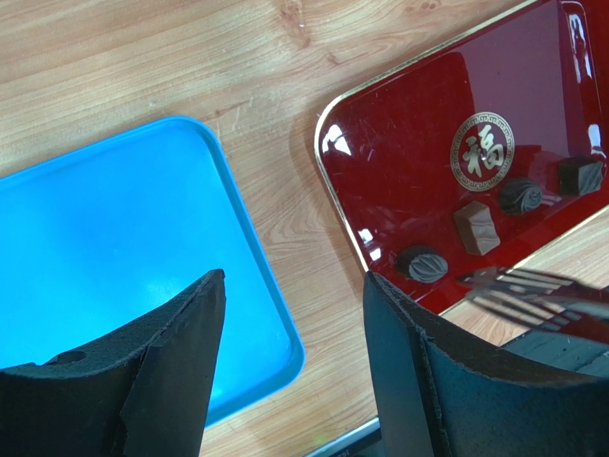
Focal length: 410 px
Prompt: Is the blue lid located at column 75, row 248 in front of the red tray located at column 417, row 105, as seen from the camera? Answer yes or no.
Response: Yes.

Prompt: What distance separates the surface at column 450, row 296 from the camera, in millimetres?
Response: Estimated at 312 millimetres.

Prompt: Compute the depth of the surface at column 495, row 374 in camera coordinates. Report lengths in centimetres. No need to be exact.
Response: Roughly 6 centimetres.

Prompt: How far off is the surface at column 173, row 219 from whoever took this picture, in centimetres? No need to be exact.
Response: It's roughly 24 centimetres from the lens.

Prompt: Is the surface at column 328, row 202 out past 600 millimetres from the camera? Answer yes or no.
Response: No.

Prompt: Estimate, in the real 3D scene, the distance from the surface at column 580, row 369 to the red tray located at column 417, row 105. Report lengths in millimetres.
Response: I get 295 millimetres.

